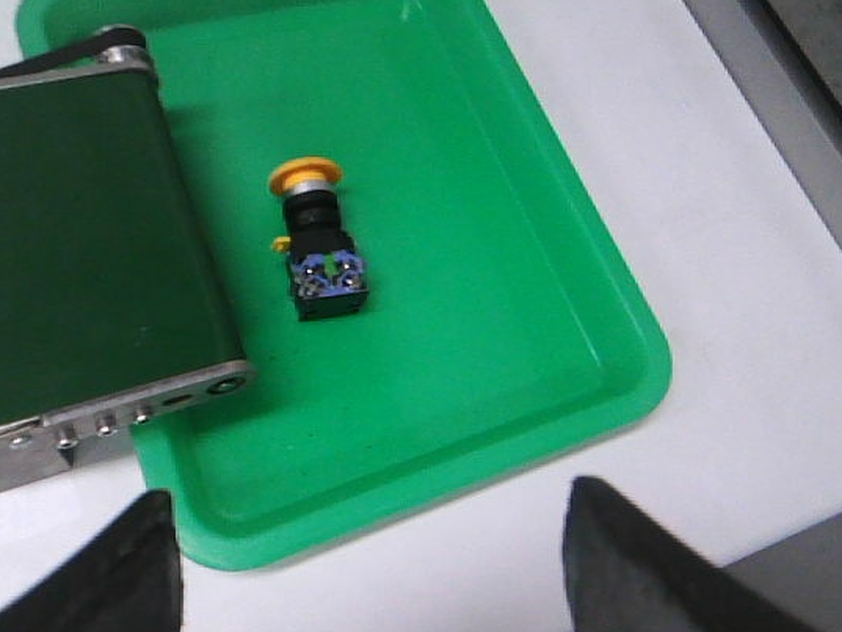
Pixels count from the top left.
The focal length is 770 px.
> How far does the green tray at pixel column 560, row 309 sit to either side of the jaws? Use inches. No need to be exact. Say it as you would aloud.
right by four inches
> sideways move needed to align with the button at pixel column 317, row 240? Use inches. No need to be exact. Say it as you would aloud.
left by one inch
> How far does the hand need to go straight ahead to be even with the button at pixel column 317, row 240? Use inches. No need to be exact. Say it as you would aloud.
eleven inches
